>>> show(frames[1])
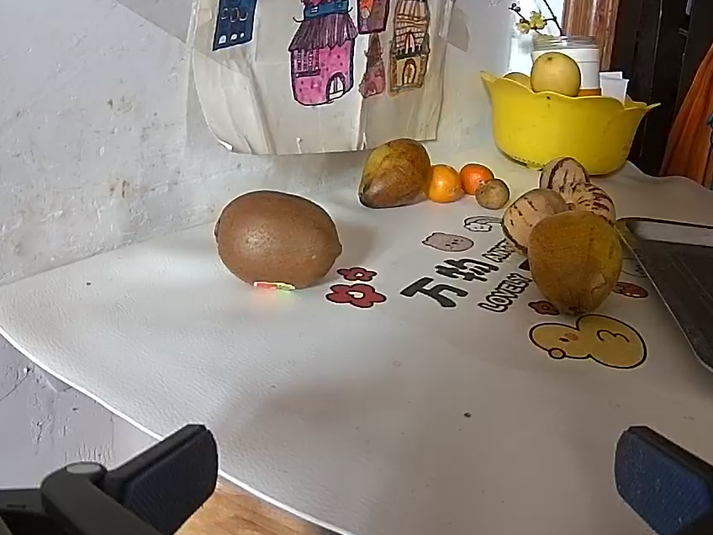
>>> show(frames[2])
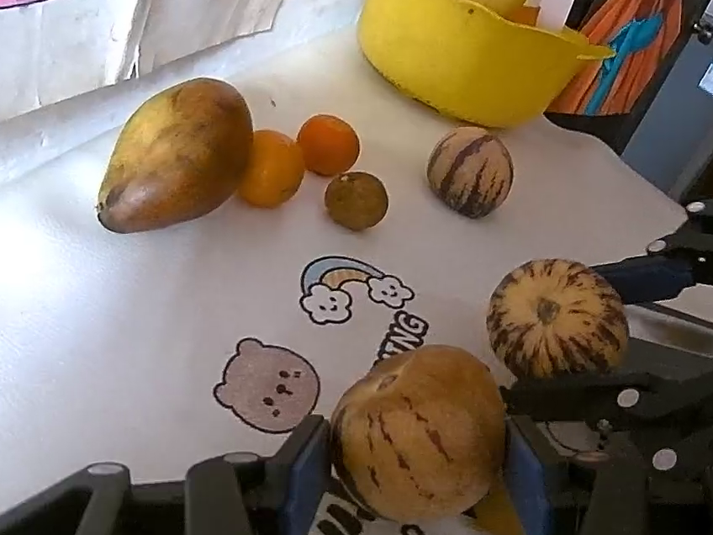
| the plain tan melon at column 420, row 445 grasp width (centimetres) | 4.0 |
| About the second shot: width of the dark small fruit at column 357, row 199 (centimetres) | 2.9 |
